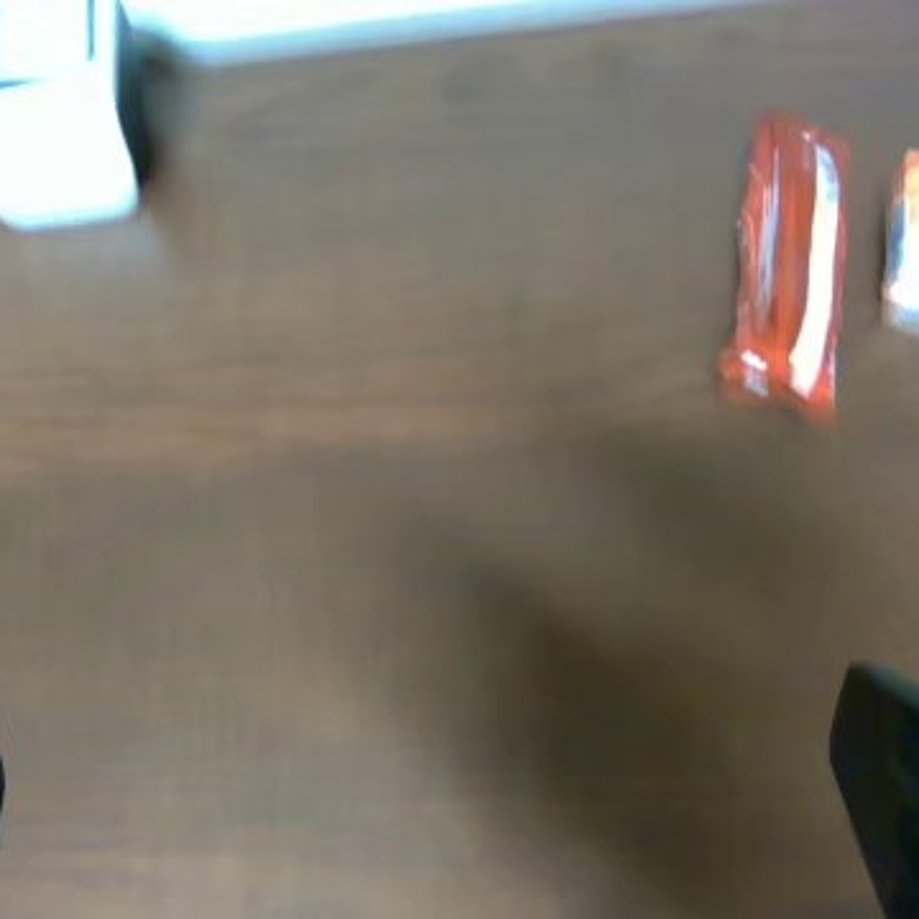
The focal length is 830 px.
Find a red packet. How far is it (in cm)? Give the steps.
Position in the image: (787, 264)
Edge pixels: (742, 263), (843, 272)
Span in the image = √((843 - 742)² + (272 - 263)²) = 101 px
Physical span ≈ 4.1 cm
Depth = focal length × physical span / span in the image = 830 × 4.1 / 101 = 33.7 cm
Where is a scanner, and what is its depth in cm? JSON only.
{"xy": [49, 108], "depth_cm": 43.1}
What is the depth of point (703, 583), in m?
0.31
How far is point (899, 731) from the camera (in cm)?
7.8
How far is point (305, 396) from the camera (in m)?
0.38
